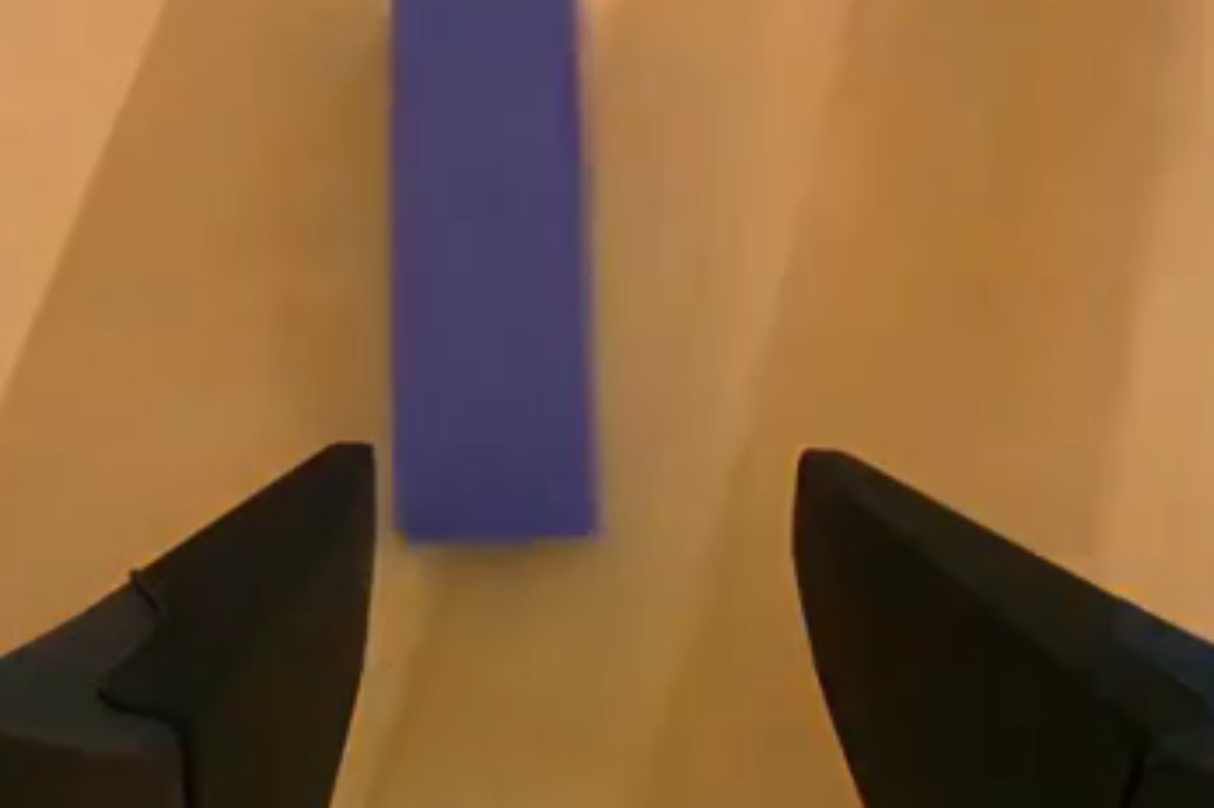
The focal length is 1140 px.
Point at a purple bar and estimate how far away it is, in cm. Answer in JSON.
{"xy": [491, 236], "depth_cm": 13.7}
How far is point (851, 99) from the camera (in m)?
0.157
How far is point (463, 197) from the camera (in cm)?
13.8
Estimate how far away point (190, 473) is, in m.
0.143
